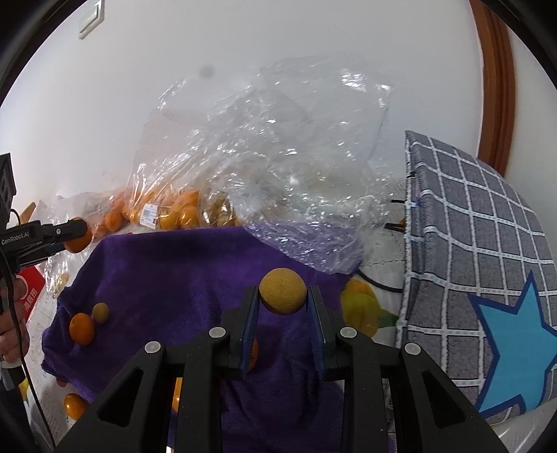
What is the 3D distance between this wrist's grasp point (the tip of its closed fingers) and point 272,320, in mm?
54

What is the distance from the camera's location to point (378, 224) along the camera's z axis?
169 millimetres

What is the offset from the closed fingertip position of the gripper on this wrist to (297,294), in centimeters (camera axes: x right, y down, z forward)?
(0.7, -0.7, -2.2)

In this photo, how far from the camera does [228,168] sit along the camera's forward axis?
26.3 centimetres

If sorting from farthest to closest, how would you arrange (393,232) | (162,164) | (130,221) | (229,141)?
(130,221)
(162,164)
(229,141)
(393,232)

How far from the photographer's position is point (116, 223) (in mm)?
330

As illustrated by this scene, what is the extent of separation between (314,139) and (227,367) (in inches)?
7.51

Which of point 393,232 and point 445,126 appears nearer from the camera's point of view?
point 393,232

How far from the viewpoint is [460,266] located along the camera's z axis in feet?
0.474

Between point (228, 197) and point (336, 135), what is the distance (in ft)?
0.507

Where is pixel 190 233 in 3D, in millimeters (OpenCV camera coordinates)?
(-105, -5, 229)

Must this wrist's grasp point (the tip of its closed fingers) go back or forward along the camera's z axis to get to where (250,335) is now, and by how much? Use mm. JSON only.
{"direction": "back", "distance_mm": 47}

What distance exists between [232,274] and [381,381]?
18.4 centimetres

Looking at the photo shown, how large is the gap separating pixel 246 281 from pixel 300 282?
10.5 cm

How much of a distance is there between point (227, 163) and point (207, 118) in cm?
9.4

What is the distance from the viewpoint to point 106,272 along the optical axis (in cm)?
23.3

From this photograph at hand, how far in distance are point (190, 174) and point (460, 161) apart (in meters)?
0.392

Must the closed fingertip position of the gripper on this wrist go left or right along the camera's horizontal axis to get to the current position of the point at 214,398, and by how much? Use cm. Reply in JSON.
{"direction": "left", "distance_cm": 2.0}

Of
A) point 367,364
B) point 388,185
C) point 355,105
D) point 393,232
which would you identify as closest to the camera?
point 367,364

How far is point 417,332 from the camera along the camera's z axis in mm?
125

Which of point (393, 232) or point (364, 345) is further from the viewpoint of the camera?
point (393, 232)

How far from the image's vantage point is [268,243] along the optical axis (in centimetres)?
19.8

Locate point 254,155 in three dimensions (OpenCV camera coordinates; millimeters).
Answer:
(-33, -96, 239)

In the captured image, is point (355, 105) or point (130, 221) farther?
point (130, 221)

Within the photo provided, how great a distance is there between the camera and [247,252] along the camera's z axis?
219mm

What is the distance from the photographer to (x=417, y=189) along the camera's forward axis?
192mm

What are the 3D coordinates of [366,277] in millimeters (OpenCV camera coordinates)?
(82, 39, 195)
